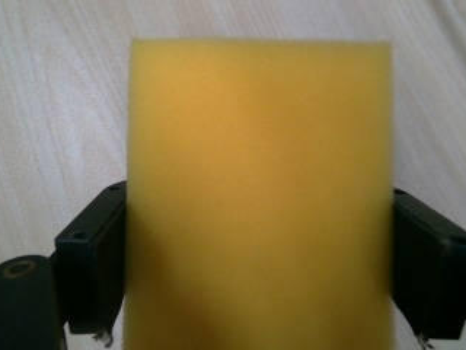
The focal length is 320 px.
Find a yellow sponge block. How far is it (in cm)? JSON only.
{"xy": [259, 142], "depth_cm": 7.6}
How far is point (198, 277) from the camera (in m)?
0.078
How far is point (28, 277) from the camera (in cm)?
6.1
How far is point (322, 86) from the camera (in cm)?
7.5
